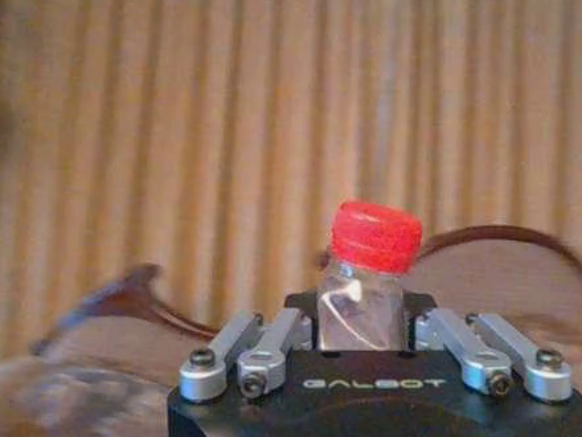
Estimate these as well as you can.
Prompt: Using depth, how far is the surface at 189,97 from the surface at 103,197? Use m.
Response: 0.56 m

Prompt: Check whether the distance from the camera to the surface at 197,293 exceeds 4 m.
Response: no

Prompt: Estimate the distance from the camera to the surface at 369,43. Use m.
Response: 2.04 m

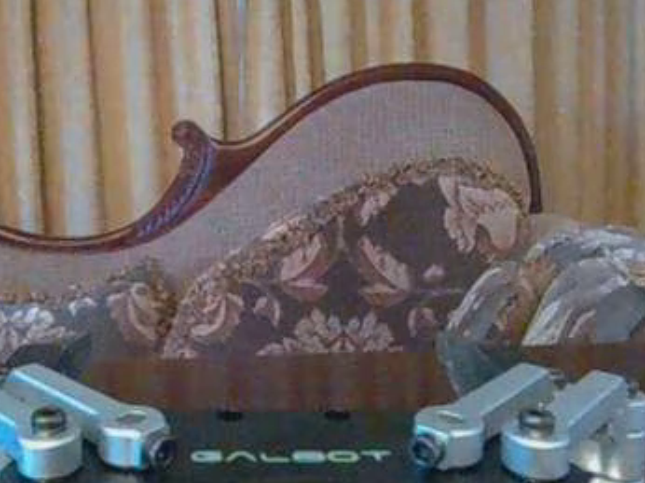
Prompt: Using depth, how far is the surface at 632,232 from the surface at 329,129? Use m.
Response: 0.65 m

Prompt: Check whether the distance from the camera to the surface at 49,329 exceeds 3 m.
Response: no

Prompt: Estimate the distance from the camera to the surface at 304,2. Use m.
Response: 2.16 m

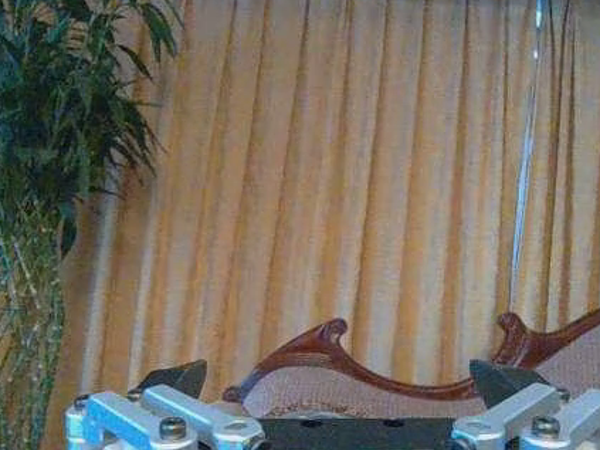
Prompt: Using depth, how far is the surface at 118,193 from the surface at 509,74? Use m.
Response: 1.77 m

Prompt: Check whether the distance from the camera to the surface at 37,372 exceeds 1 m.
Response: yes

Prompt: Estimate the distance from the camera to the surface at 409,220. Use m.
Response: 2.36 m

